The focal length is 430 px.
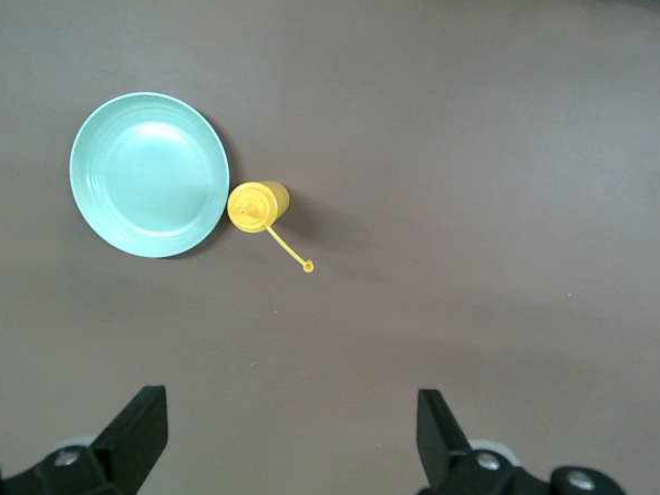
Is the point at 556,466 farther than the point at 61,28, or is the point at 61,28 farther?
the point at 556,466

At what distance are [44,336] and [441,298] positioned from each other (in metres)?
0.542

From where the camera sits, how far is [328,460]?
60.2 cm

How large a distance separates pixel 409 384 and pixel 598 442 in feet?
0.884

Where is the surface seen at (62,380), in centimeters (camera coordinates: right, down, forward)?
(-37.6, 18.7, 59.4)

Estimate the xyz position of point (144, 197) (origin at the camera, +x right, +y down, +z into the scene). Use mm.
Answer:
(-237, -64, 541)

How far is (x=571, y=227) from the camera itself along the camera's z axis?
53.6 centimetres

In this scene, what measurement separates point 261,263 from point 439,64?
0.327 m

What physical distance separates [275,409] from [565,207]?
461 mm

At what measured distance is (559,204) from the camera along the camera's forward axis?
1.744 ft

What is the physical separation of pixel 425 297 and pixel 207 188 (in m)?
0.310

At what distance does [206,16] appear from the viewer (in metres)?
0.506

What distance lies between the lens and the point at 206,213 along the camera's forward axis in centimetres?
53.5

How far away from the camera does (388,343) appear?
569mm

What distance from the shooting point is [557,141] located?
51.9 centimetres

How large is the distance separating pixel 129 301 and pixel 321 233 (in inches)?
10.88

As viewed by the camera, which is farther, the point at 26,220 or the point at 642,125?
the point at 26,220

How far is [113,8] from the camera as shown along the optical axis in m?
0.508

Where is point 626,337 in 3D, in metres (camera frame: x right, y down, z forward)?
(0.384, 0.116, 0.557)

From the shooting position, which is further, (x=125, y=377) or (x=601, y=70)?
(x=125, y=377)

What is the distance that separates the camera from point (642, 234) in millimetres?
535
